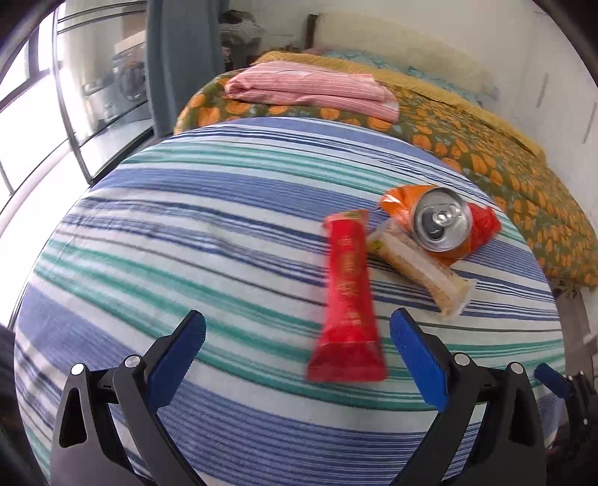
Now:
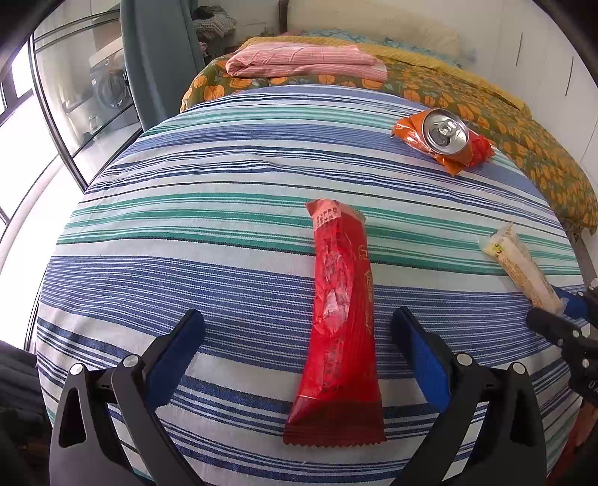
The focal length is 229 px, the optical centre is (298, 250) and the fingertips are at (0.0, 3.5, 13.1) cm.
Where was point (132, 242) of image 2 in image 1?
[86, 306]
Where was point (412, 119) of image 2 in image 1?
[407, 191]
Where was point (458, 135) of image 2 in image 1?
[456, 224]
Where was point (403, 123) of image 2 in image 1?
[394, 195]
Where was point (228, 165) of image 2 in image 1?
[181, 233]
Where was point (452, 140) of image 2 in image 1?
[447, 232]
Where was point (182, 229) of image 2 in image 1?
[124, 308]
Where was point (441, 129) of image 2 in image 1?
[437, 216]
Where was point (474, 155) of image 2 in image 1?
[474, 242]
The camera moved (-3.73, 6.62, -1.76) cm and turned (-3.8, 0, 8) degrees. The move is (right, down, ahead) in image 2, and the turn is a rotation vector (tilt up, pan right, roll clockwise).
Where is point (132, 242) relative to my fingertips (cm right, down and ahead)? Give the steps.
Same point in image 1: (86, 306)
Lens distortion: too large to triangulate
Estimated depth ~ 14.2 cm
Right of the camera ~ -12.7 cm
Down from the camera ~ -0.6 cm
From the fingertips = (right, down, depth) - fingertips = (-12.7, -0.6, 14.2) - (0.0, 3.5, 13.1) = (-12.7, -4.1, 1.1) cm
Between the fingers? no
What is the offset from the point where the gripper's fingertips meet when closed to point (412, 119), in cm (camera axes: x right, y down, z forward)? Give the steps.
Same point in image 1: (407, 191)
Lens distortion: too large to triangulate
Estimated depth ~ 19.6 cm
Right of the camera ~ 12.5 cm
Down from the camera ~ -14.3 cm
From the fingertips = (right, down, depth) - fingertips = (12.5, -14.3, 19.6) - (0.0, 3.5, 13.1) = (12.5, -17.8, 6.5) cm
Between the fingers? no
